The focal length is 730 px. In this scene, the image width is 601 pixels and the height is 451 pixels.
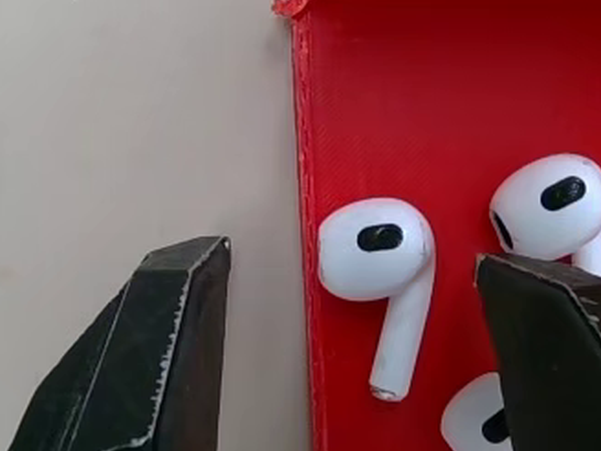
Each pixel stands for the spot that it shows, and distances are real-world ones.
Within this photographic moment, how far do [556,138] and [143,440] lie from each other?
83mm

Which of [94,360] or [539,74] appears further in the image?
[539,74]

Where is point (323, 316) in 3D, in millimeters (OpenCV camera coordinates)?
(4, 14, 114)

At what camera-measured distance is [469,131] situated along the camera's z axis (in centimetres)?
11.4

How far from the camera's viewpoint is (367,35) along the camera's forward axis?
112 millimetres

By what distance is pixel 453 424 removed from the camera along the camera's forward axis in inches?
4.33

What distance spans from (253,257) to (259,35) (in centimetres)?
3.4

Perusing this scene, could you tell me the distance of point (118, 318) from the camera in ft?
0.241

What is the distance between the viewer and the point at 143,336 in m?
0.071

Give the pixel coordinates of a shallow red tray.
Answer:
[552, 22]

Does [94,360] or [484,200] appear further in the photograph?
[484,200]

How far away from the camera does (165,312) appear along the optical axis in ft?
0.242

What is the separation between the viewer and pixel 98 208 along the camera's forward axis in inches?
4.31

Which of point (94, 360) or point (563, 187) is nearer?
point (94, 360)

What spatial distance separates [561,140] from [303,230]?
4.4 centimetres

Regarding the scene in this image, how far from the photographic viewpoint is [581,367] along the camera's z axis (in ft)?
0.238

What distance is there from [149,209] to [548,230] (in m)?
0.059

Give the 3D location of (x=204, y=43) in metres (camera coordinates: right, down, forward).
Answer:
(-0.015, -0.028, 0.110)
